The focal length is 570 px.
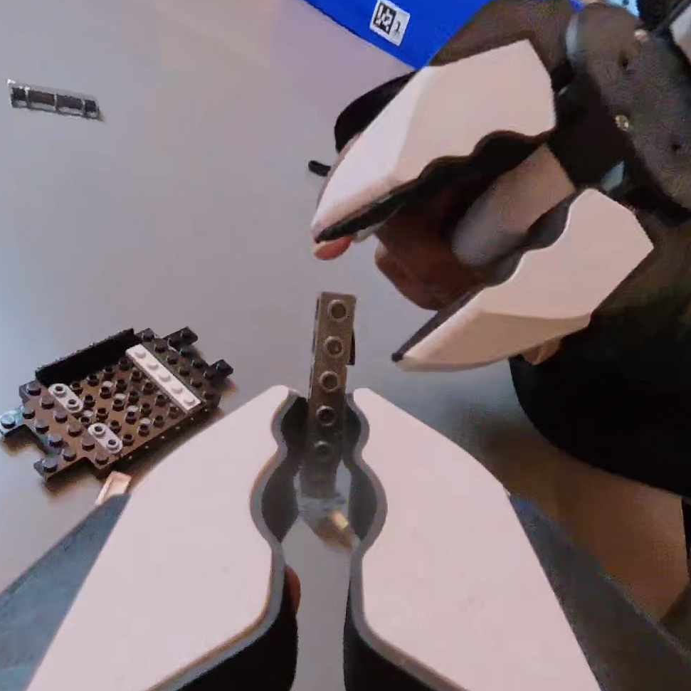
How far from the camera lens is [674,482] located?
33.3 centimetres

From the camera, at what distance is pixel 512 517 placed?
0.286 ft

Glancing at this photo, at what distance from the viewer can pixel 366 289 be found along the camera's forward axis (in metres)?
0.365

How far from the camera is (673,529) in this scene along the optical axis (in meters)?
0.316

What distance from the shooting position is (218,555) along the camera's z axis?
77 mm

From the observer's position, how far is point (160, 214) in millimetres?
337

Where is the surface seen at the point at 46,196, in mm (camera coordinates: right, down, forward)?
(-157, -74, 313)

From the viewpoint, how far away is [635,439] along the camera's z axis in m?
0.330

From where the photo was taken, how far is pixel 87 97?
0.374 meters

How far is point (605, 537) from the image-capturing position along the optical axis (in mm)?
292

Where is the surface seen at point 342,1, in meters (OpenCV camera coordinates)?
(-0.005, -0.354, 0.685)
